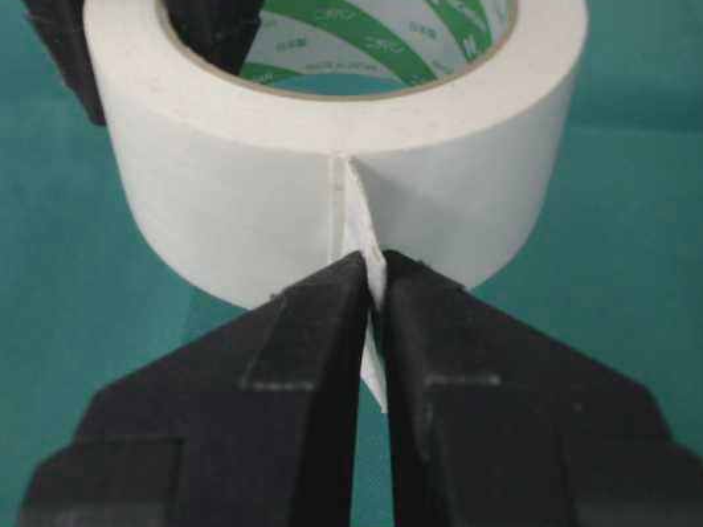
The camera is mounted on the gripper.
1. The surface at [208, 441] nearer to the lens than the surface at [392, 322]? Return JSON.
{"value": true}
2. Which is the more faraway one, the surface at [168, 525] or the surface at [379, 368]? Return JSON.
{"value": "surface at [379, 368]"}
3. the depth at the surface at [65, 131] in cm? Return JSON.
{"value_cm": 40.4}
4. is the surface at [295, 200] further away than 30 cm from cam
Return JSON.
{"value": false}
